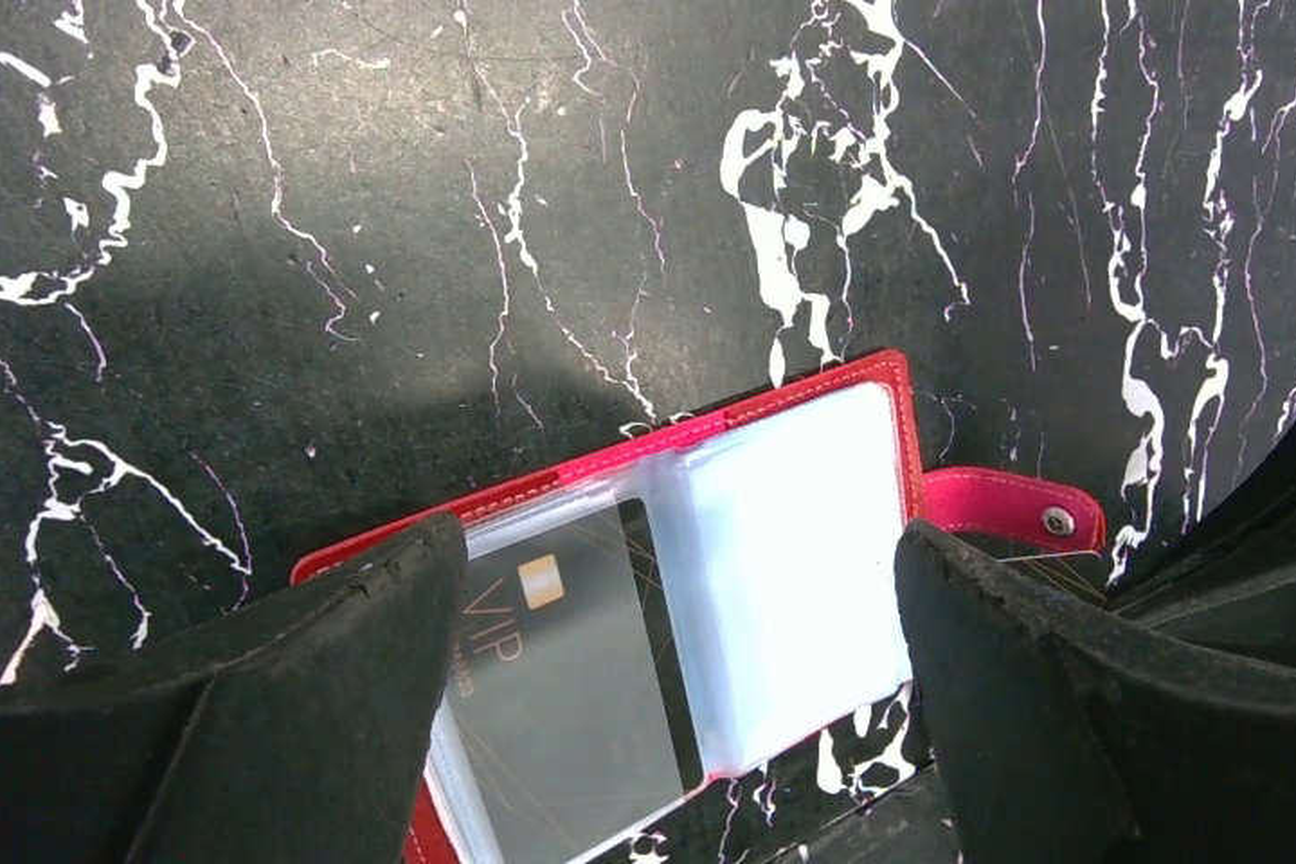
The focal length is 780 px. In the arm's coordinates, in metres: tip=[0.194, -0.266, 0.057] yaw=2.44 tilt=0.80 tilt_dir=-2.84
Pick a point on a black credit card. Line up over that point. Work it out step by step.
Black credit card: pixel (562, 697)
Where the gripper would land: (612, 491)
Error right in the image: about -0.015 m
Error up in the image: about -0.048 m
Image right, in the arm's axes = (cos(yaw), sin(yaw)) = (cos(2.44), sin(2.44)) = (-0.764, 0.645)
Image up, in the arm's axes = (-sin(yaw), cos(yaw)) = (-0.645, -0.764)
Move = error right * image right + error up * image up = -0.015 * (-0.764, 0.645) + (-0.048) * (-0.645, -0.764) = (0.042, 0.027) m
Goal = tip + move = (0.194, -0.266) + (0.042, 0.027) = (0.236, -0.239) m
Distance to move = sqrt(0.042^2 + 0.027^2) = 0.050 m
Lined up before the move (within 0.02 m)? 0.050 >= 0.02, so no
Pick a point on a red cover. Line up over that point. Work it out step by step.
Red cover: pixel (971, 499)
Where the gripper would land: (612, 491)
Error right in the image: about 0.112 m
Error up in the image: about -0.018 m
Image right, in the arm's axes = (cos(yaw), sin(yaw)) = (cos(2.44), sin(2.44)) = (-0.764, 0.645)
Image up, in the arm's axes = (-sin(yaw), cos(yaw)) = (-0.645, -0.764)
Move = error right * image right + error up * image up = 0.112 * (-0.764, 0.645) + (-0.018) * (-0.645, -0.764) = (-0.074, 0.086) m
Goal = tip + move = (0.194, -0.266) + (-0.074, 0.086) = (0.120, -0.180) m
Distance to move = sqrt((-0.074)^2 + 0.086^2) = 0.113 m
Lined up before the move (within 0.02 m)? 0.113 >= 0.02, so no
